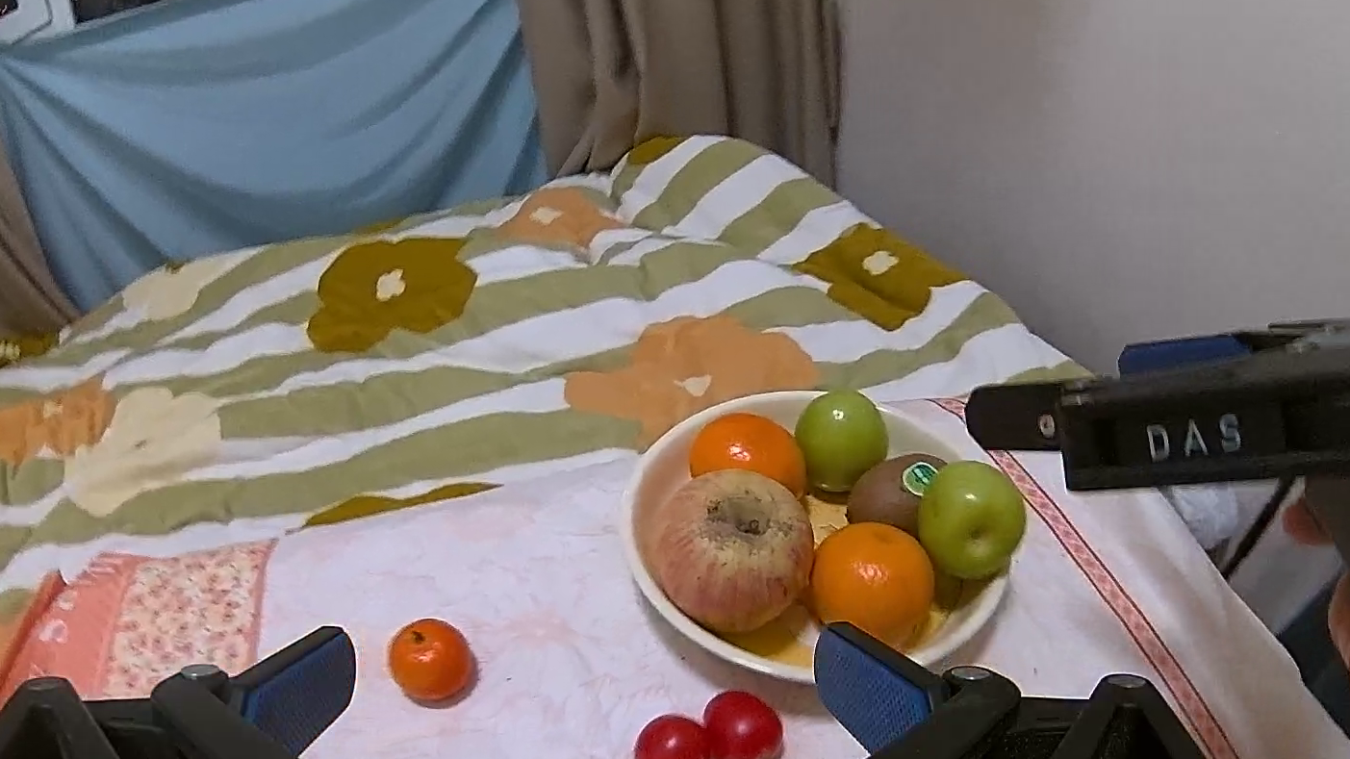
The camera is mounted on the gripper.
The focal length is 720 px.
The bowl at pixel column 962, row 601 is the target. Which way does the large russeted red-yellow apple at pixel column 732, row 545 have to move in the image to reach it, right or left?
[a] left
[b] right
b
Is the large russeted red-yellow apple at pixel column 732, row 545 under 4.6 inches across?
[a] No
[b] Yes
b
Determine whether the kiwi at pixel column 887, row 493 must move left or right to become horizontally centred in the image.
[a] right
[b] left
b
